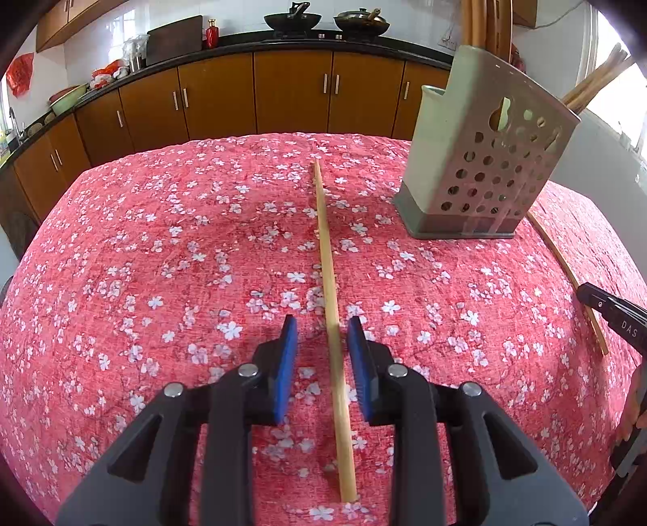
Question: Work out how far the grey perforated utensil holder @ 481,161 is from the camera's viewpoint. Use millimetres.
Answer: 133

Question: farther from camera: pixel 235,144 or pixel 353,244?
Answer: pixel 235,144

Question: Please report the distance between the lens and pixel 155,123. Use millimetres.
Answer: 975

Question: What is the distance between the grey perforated utensil holder @ 481,161 and pixel 478,237, measured point to point, in millimetres?
Answer: 81

Question: Which of pixel 387,131 and pixel 343,282 is at the front, depth-wise?
Answer: pixel 343,282

Question: I need the depth offset of pixel 478,237 relative to pixel 189,407, please. Use millimetres.
Answer: 131

Question: how far apart pixel 387,131 and pixel 353,244
Use millimetres.
Answer: 1397

